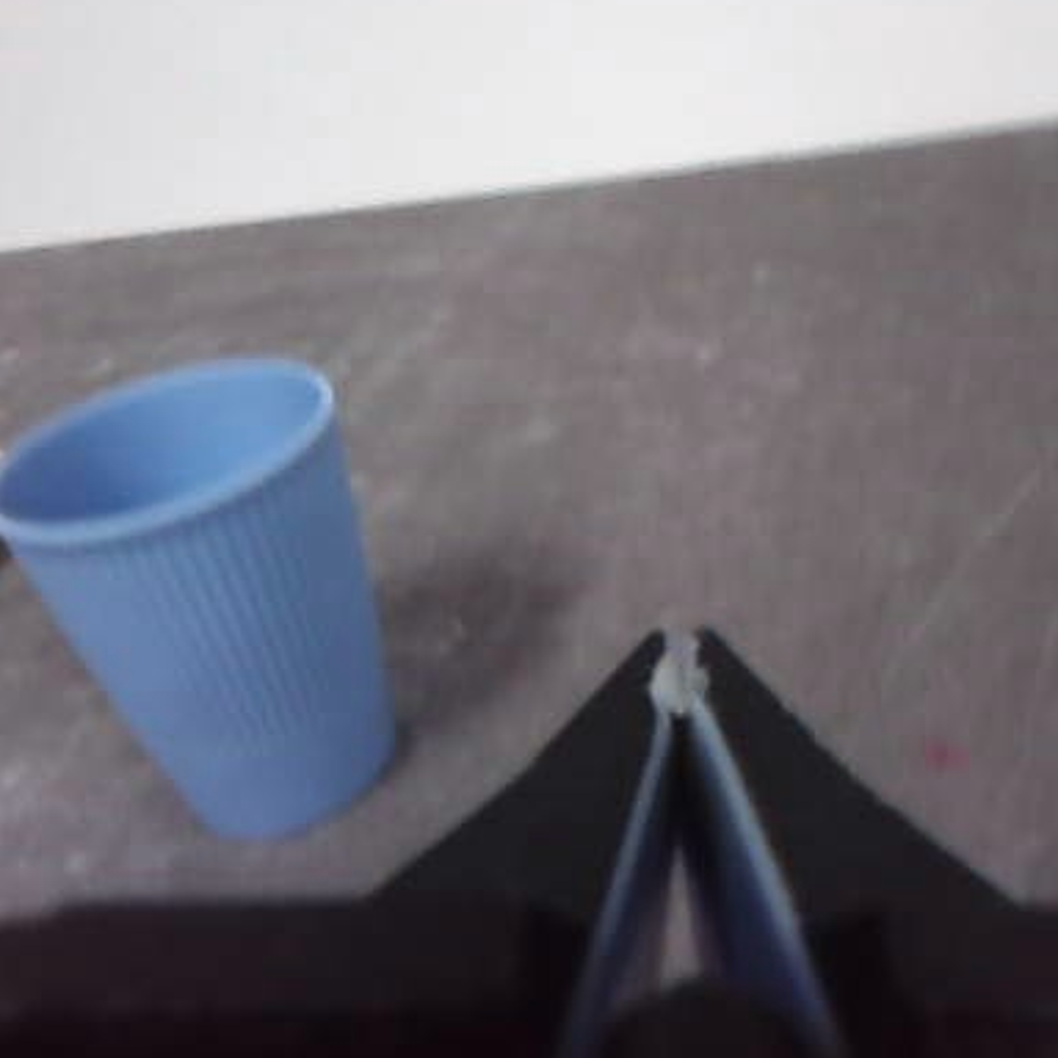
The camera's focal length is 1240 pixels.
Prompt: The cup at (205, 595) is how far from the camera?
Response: Roughly 10.9 inches.

